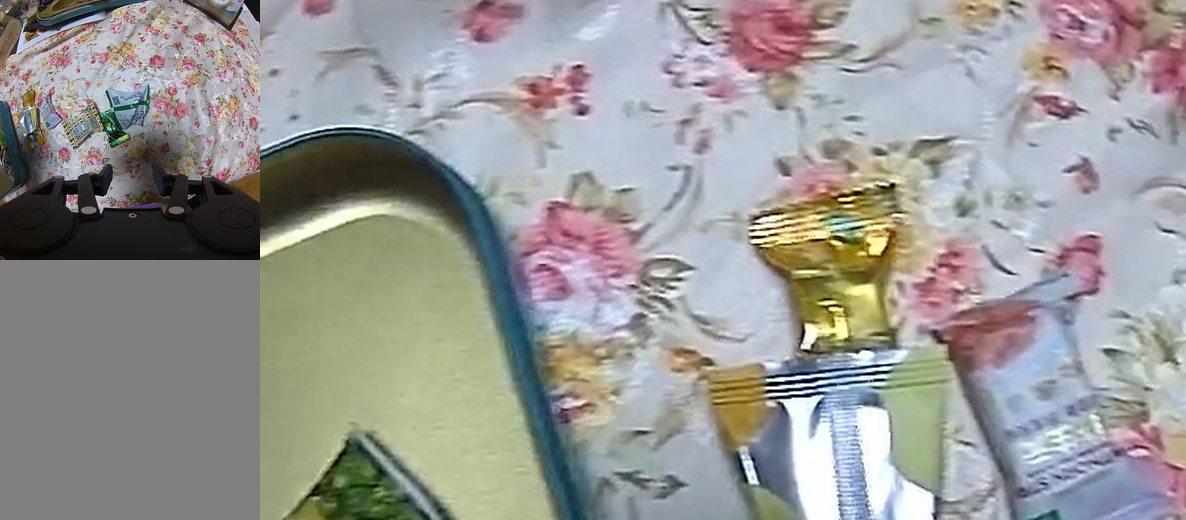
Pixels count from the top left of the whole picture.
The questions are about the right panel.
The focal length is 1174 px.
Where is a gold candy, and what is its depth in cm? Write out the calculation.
Position in the image: (834, 267)
Opposite edges: (818, 194), (848, 354)
Span in pixels = √((848 - 818)² + (354 - 194)²) = 163 px
True span ≈ 3.7 cm
Depth = focal length · true span / span in pixels = 1174 · 3.7 / 163 = 26.6 cm
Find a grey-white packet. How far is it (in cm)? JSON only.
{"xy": [1046, 441], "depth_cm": 24.9}
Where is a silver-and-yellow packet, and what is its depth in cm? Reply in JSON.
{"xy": [842, 519], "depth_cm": 24.0}
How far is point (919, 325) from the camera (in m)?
0.26
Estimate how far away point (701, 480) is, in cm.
25.5
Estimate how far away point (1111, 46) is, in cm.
27.3
